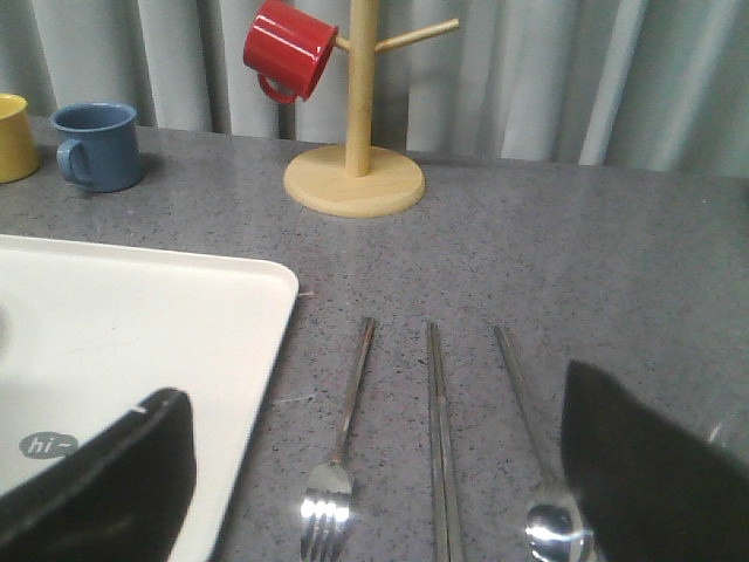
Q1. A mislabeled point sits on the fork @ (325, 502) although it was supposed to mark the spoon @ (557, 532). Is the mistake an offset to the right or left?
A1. Left.

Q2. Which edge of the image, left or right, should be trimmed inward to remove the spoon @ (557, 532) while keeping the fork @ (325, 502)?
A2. Right.

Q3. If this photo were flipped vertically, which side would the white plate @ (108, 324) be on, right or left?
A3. Left.

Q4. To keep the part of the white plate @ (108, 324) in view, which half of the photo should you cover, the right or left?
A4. Right.

